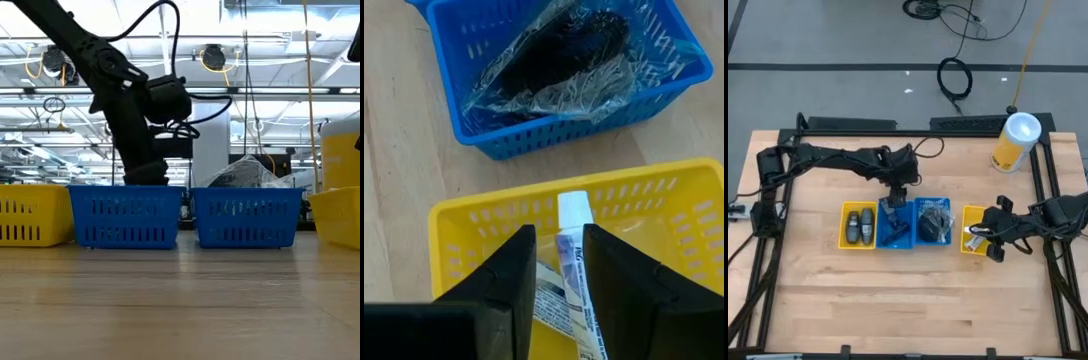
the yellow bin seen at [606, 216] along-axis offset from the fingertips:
86 mm.
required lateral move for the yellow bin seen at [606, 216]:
Right.
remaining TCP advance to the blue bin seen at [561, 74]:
100 mm.
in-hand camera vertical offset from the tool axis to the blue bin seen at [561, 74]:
48 mm up.
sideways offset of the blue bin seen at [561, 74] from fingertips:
9 mm to the right.
